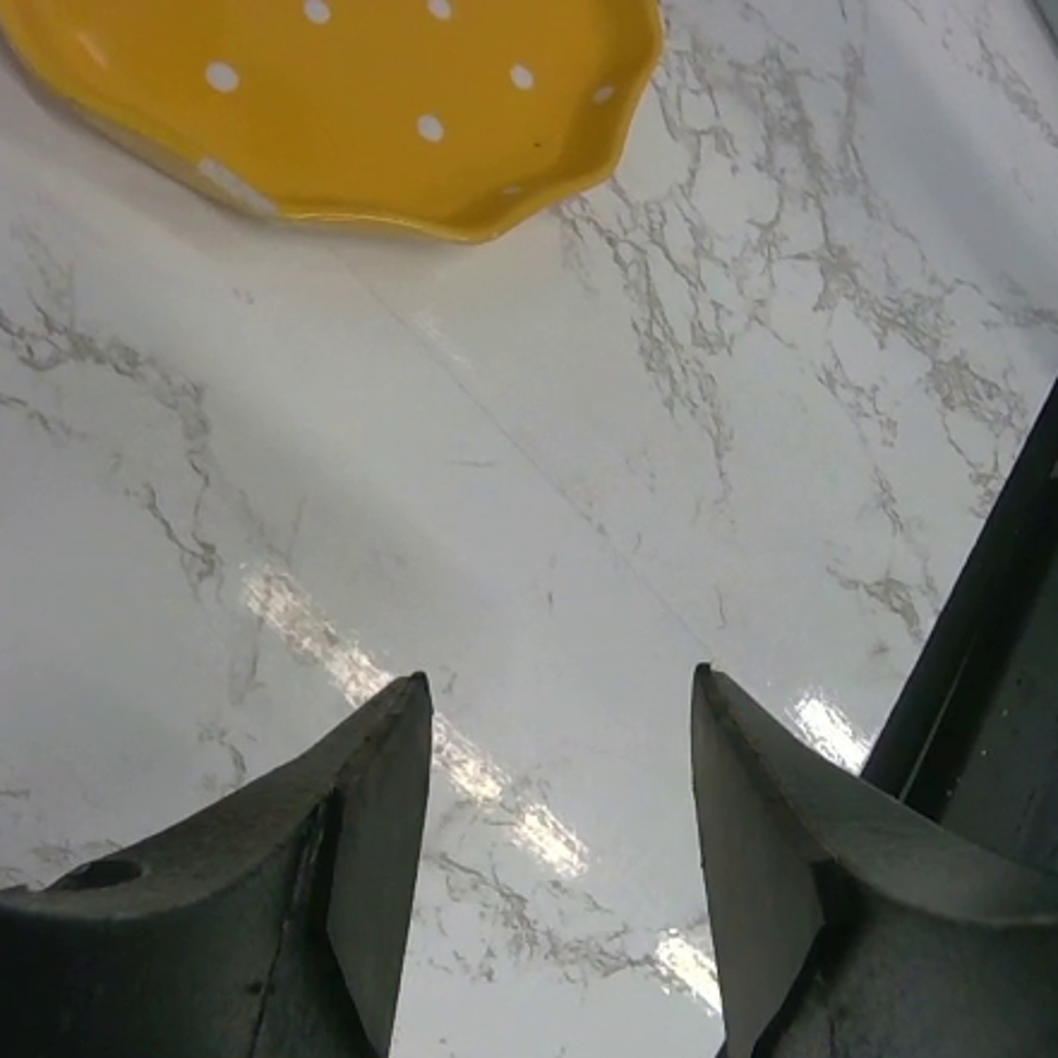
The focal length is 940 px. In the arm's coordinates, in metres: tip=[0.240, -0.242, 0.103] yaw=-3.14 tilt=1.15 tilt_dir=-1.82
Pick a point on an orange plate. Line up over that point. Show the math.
Orange plate: at (445, 118)
Where the gripper would land: (373, 723)
Gap right in the picture ≈ 0.007 m
Gap up in the picture ≈ 0.160 m
Picture right, in the arm's axes = (cos(yaw), sin(yaw)) = (cos(-3.14), sin(-3.14)) = (-1.000, -0.002)
Picture up, in the arm's axes = (-sin(yaw), cos(yaw)) = (0.002, -1.000)
Move = gap right * picture right + gap up * picture up = 0.007 * (-1.000, -0.002) + 0.160 * (0.002, -1.000) = (-0.007, -0.160) m
Goal = tip + move = (0.240, -0.242) + (-0.007, -0.160) = (0.233, -0.402) m
Distance to move = sqrt((-0.007)^2 + (-0.160)^2) = 0.160 m
Lined up before the move (within 0.02 m)? 0.160 >= 0.02, so no
